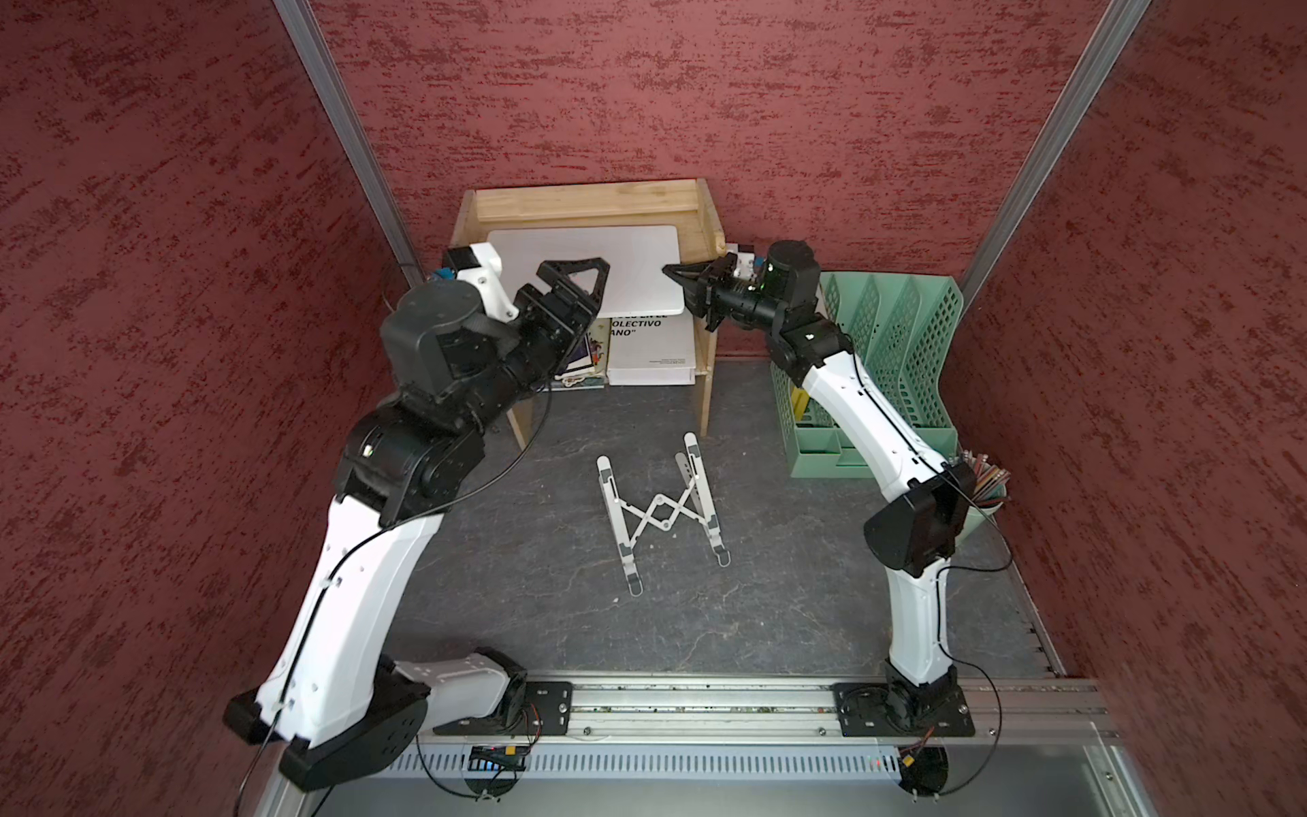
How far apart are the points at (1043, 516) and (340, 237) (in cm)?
132.5
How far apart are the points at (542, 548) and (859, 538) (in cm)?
60.0
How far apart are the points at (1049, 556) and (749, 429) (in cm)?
58.5
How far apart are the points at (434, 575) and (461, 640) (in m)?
0.134
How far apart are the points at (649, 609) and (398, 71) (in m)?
0.972
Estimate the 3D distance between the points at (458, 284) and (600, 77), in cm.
60.0
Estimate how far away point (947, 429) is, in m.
1.010
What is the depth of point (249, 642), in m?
0.661
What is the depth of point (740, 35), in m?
0.739
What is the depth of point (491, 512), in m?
0.970
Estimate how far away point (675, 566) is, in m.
0.900
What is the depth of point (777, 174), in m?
0.908
